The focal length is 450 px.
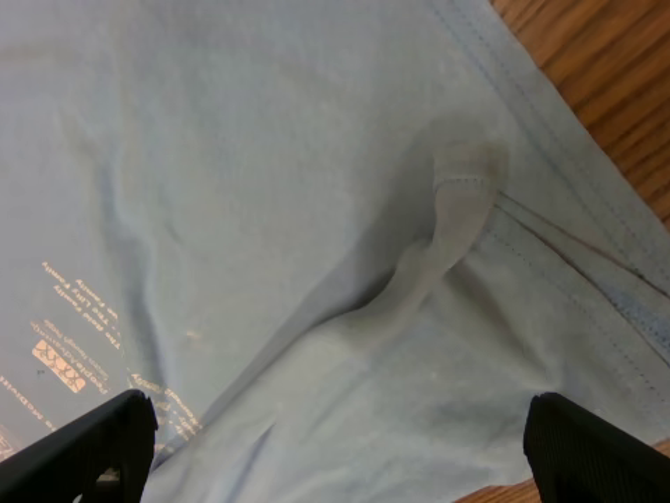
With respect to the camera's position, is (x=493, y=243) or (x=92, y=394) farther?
(x=92, y=394)

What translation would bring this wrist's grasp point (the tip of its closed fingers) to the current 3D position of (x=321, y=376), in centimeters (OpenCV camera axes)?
(-0.7, 2.8, 13.1)

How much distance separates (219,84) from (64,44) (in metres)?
0.08

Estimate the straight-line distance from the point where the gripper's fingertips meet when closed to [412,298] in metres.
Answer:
0.11

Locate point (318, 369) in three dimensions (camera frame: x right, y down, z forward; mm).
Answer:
(-8, 59, 225)

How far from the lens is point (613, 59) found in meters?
0.14

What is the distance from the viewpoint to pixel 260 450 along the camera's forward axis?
258 millimetres

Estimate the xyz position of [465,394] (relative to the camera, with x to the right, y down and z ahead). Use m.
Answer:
(0.059, 0.064, 0.202)

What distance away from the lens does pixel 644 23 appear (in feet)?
0.45

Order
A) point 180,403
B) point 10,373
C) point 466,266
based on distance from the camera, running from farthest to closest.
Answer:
point 10,373 → point 180,403 → point 466,266

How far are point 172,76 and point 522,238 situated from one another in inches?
6.39

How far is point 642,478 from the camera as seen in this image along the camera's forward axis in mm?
60

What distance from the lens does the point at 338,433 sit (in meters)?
0.23

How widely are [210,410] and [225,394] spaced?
1.8cm

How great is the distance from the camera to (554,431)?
0.273 feet

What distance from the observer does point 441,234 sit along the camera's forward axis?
0.592 feet

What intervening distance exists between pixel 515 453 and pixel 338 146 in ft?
0.52

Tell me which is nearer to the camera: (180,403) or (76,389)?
(180,403)

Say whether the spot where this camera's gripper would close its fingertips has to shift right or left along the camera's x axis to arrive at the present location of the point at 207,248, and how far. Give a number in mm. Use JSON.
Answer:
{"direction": "left", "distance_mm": 63}

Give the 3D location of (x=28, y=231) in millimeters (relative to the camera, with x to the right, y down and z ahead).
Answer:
(-177, -12, 262)

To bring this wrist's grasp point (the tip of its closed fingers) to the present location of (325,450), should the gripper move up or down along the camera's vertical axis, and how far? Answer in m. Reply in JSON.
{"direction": "down", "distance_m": 0.072}

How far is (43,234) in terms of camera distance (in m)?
0.26

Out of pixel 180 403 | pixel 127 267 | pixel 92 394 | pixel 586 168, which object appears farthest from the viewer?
pixel 92 394

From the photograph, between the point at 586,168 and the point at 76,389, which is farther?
the point at 76,389

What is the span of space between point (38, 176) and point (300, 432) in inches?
7.79

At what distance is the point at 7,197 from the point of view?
25.8 cm

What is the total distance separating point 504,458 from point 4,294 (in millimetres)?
308
